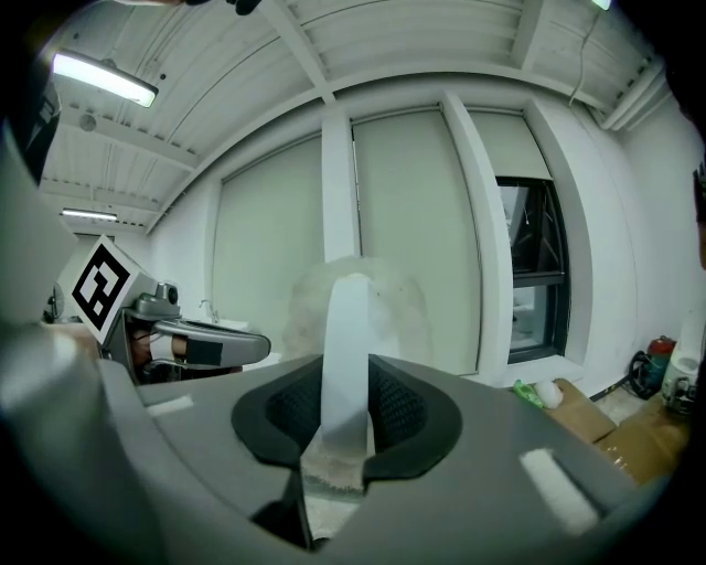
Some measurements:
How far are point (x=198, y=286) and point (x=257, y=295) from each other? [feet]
~3.2 ft

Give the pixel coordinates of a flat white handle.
(x=345, y=354)

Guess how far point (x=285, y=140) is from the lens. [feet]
~4.3 ft

